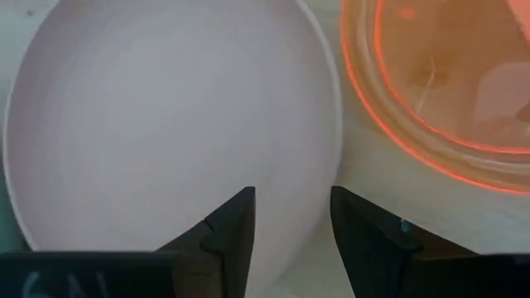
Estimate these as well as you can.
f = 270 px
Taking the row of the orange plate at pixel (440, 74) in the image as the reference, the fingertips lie below it.
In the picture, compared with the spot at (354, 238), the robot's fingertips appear higher.
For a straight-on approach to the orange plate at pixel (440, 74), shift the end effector 6.3 cm to the right and 4.6 cm up.
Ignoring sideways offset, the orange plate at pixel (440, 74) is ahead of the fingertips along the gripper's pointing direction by 2.1 cm.
